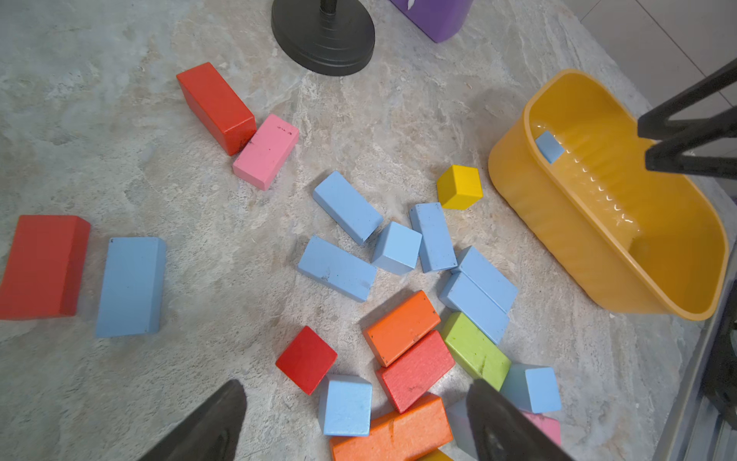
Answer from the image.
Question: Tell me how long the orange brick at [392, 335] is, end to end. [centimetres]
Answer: 5.9

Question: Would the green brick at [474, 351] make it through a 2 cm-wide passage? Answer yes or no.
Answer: no

